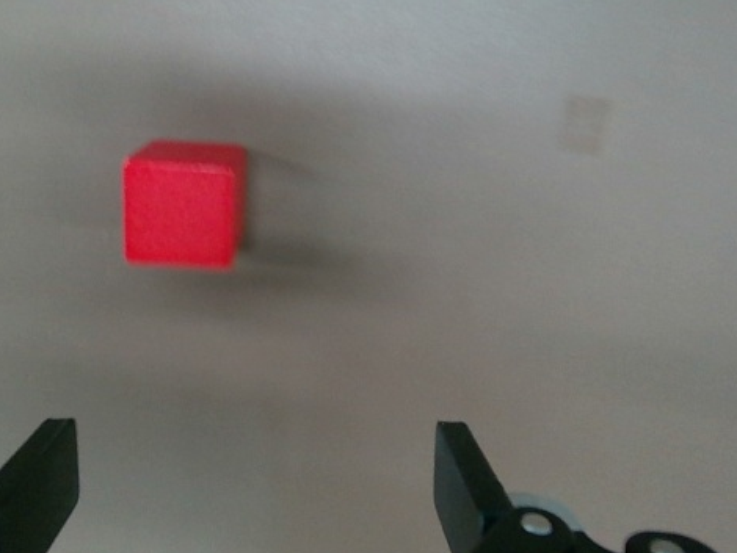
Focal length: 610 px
### Give the sideways, vertical and forward/back distances from the fingertips to the red cube near (182, 207). Measure in cm.
Left by 4.0 cm, up by 5.2 cm, forward by 10.9 cm.

